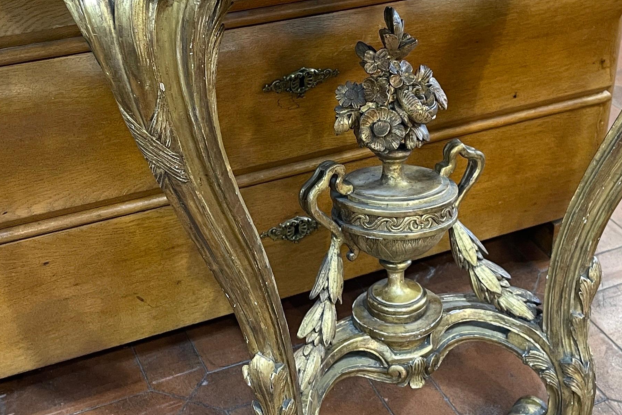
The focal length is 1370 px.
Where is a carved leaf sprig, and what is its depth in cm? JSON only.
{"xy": [321, 316], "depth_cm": 156.1}
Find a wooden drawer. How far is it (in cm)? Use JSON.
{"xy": [167, 267], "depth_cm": 169.0}
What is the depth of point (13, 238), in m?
1.56
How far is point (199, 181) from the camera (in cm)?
124.4
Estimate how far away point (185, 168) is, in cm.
123.1
